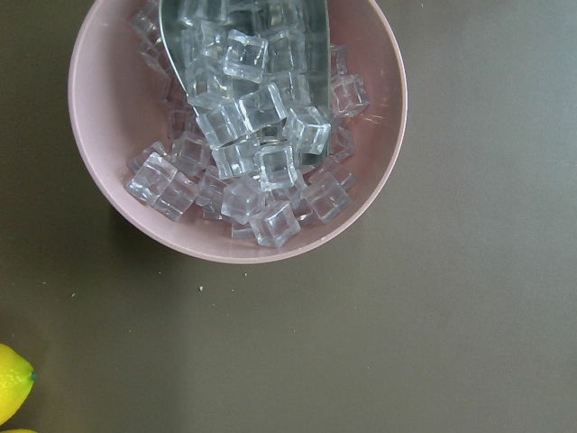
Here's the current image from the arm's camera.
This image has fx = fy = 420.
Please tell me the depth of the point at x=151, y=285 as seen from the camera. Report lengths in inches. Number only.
13.2
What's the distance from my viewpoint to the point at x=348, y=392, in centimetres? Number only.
35.2
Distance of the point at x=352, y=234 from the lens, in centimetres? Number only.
35.4
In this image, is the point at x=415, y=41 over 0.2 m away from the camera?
yes
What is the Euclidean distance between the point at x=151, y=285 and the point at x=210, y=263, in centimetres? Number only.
4.9
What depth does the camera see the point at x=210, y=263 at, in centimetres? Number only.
34.1
